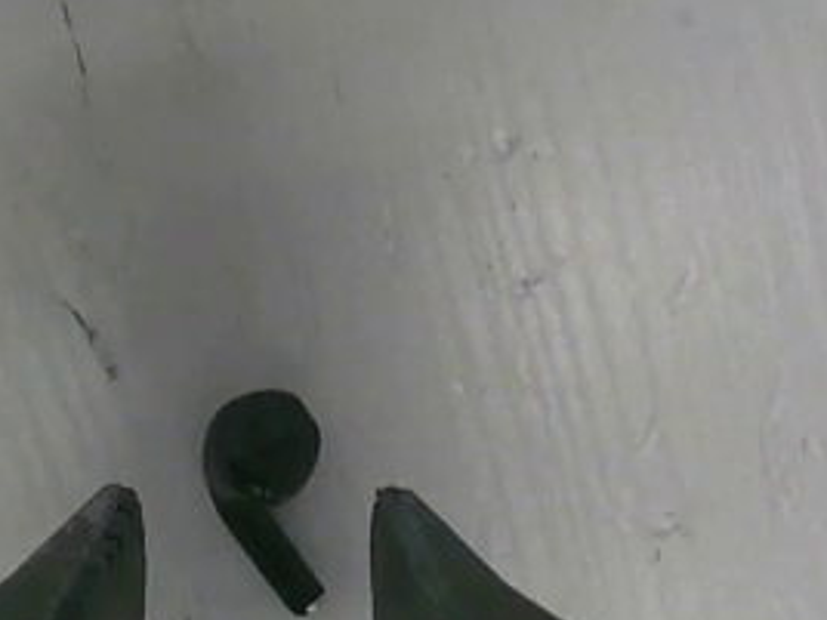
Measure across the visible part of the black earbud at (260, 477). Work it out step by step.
True size: about 2.7 cm
Edges: (259, 390), (263, 578)
Size in the image = sqrt((263 - 259)^2 + (578 - 390)^2) = 188 px
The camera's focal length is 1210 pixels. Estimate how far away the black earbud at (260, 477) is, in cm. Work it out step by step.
Distance = focal length * true size / size in the image = 1210 * 2.7 / 188 = 17.4 cm
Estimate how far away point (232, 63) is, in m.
0.16
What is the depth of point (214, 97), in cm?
16.3
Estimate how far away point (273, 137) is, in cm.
16.3
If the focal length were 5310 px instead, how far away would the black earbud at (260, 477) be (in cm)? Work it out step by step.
Distance = focal length * true size / size in the image = 5310 * 2.7 / 188 = 76.3 cm
